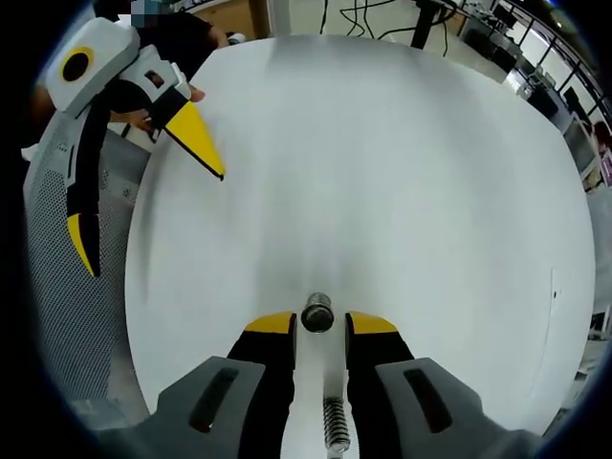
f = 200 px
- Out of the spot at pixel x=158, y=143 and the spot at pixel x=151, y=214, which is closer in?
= spot at pixel x=151, y=214
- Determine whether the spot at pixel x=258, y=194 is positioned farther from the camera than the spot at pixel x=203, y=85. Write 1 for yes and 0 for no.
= 0
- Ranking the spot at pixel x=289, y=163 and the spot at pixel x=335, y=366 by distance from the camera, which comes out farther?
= spot at pixel x=289, y=163
